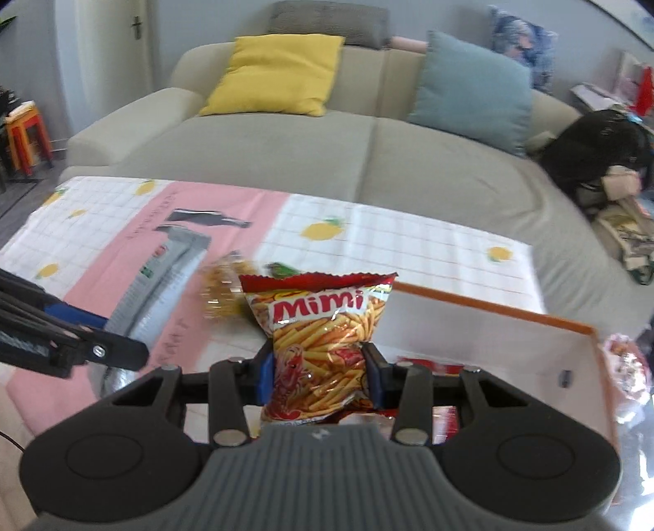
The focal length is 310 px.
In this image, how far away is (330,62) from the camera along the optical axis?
3.169ft

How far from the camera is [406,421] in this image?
0.060 m

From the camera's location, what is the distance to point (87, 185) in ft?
2.119

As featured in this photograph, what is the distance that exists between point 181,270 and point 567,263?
2.628 ft

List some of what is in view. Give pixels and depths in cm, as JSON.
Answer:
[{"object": "sofa", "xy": [327, 162], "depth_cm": 72.6}]

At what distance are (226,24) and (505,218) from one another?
1480 mm

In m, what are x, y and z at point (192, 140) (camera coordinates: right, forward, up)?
(-0.399, 0.806, 0.376)

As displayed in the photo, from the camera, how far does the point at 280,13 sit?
3.288ft

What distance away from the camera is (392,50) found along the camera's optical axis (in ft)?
3.325

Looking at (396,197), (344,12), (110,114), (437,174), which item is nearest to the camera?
(396,197)

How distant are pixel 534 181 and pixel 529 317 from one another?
26.81 inches

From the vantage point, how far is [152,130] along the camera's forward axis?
0.899m

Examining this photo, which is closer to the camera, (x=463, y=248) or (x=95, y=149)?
(x=463, y=248)

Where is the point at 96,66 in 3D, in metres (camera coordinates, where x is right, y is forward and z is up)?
(-1.837, 1.556, 1.629)

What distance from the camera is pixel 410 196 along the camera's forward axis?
0.644 metres

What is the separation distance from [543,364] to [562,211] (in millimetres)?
583

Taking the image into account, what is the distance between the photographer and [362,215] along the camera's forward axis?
57.4cm

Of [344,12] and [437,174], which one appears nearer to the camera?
[437,174]
